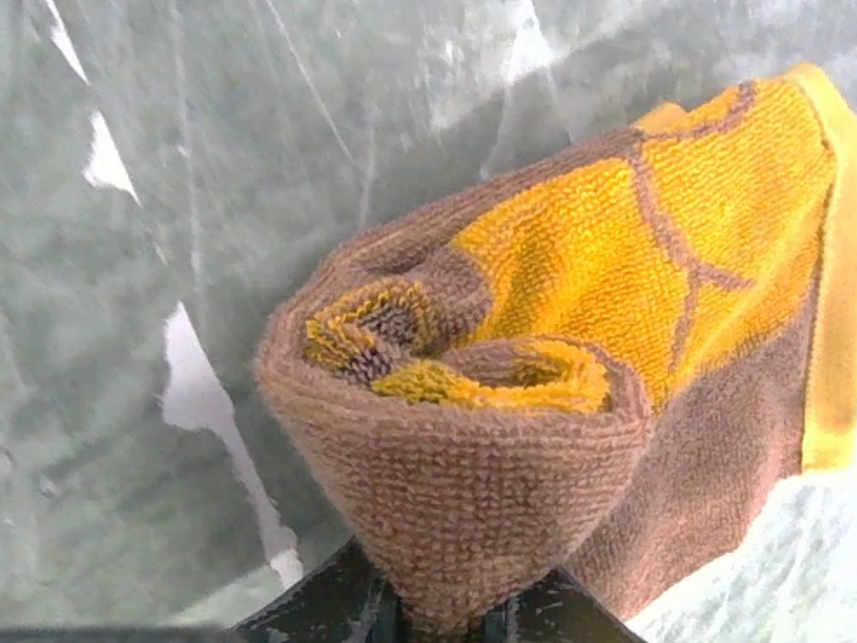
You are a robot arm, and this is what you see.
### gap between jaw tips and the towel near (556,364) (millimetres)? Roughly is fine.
~50 mm.

